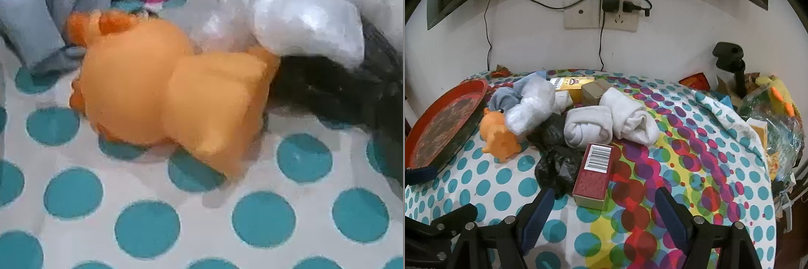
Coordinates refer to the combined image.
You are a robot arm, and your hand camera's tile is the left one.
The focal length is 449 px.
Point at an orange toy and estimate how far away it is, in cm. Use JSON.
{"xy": [176, 89], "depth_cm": 15.1}
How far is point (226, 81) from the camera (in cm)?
14.4
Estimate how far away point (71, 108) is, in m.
0.200
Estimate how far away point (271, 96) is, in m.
0.200
